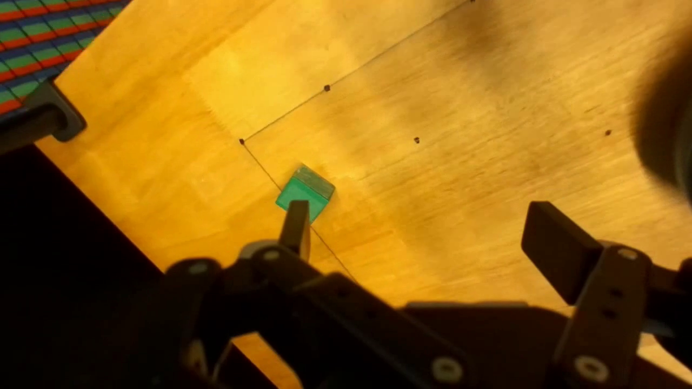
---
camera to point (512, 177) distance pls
339 mm

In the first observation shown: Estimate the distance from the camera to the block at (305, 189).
362 mm

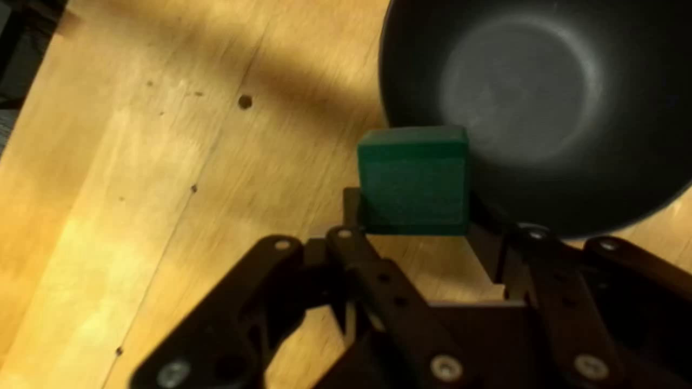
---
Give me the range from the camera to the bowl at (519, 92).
247 mm

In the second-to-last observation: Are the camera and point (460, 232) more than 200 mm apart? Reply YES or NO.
YES

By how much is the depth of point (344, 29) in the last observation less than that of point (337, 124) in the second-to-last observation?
68 mm

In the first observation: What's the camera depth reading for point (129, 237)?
482 mm

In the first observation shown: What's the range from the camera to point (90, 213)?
481 mm

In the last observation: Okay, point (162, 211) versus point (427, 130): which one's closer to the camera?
Point (427, 130)

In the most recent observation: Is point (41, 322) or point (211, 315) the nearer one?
Point (211, 315)

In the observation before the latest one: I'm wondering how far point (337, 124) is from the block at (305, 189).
65 mm

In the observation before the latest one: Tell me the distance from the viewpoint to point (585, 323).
78 mm

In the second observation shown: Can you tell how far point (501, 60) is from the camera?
247 mm

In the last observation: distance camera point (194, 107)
293 mm

